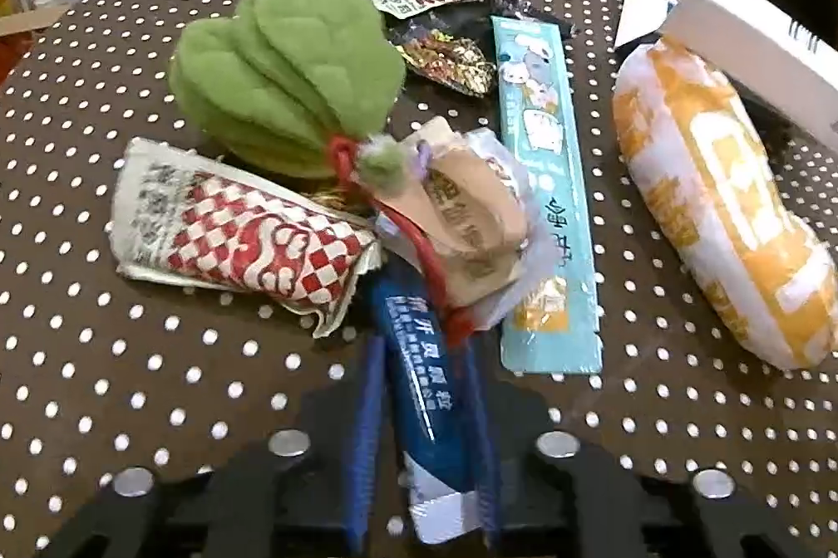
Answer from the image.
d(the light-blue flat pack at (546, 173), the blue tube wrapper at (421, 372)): 0.086 metres
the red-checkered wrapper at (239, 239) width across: 0.032 metres
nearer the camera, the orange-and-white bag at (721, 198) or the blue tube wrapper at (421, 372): The blue tube wrapper
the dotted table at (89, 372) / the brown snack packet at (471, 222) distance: 0.112 metres
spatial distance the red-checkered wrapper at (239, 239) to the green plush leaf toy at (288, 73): 0.046 metres
